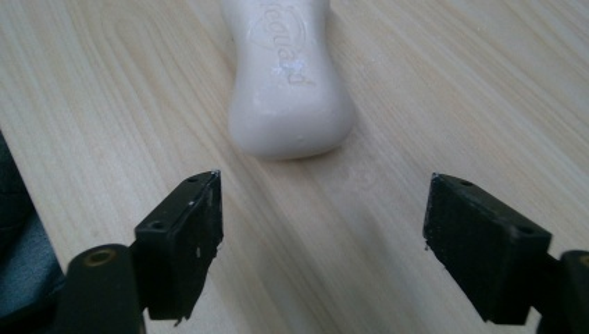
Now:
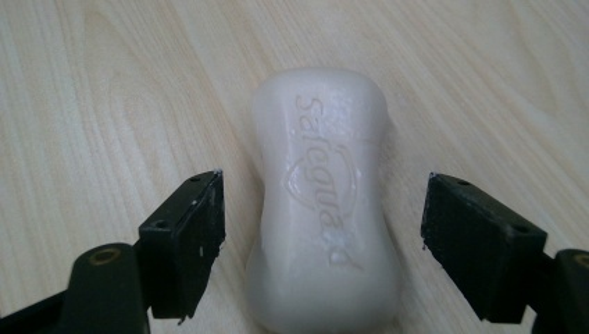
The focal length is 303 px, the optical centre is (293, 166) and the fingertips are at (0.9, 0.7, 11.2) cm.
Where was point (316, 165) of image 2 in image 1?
[272, 21]
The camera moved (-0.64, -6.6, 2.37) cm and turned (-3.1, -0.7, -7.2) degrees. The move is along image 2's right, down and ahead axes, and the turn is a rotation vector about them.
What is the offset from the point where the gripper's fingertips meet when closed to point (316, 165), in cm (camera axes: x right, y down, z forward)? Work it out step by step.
In image 1: (272, 21)
Lens distortion: small
With the camera's turn undone = (272, 21) rotated by (3.1, 0.7, 7.2) degrees = (295, -1)
Parallax in y = -1 - 165 = -166 px
Pixels from centre = -1 - 166 = -167 px
Depth = (focal length × move down - pixels from centre × move ahead) / parallax = (303 × (-6.6) - (-167) × 2.37) / (-166) = (-1999.8 - (-395.79)) / (-166) = -1604.01 / (-166) = 9.7 cm
Right of the camera = (x - centre x) × depth / focal length = (316 - 293) × 9.7 / 303 = 0.7 cm
Down from the camera = (y - centre y) × depth / focal length = (165 - 166) × 9.7 / 303 = 0.0 cm
From the fingertips = (right, down, depth) - fingertips = (0.7, 0.0, 9.7) - (0.9, 0.7, 11.2) = (-0.2, -0.7, -1.5) cm
Would the fingertips close on that exact spot? maybe
